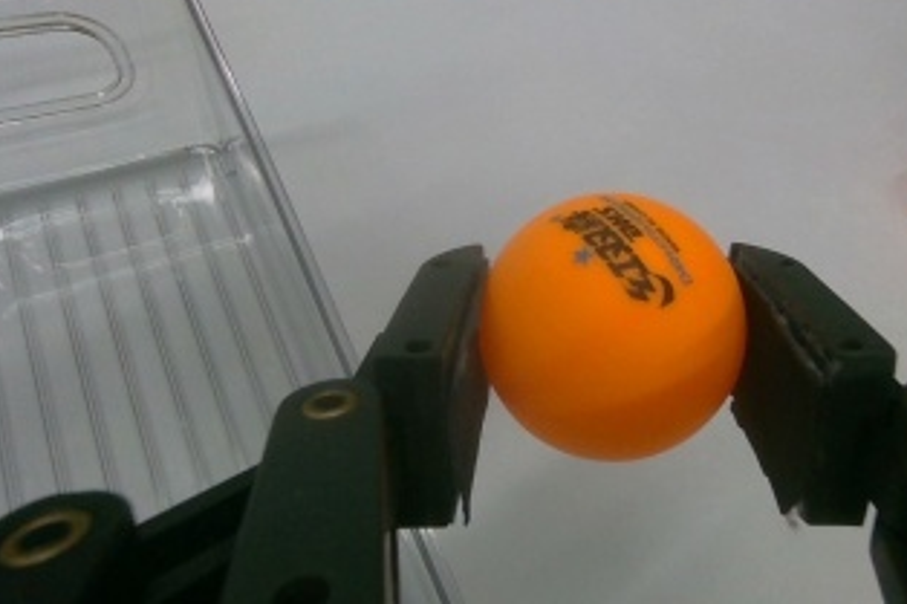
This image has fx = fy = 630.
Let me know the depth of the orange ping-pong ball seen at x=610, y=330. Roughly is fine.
Approximately 7 cm
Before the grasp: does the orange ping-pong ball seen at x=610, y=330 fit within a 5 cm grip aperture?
Yes
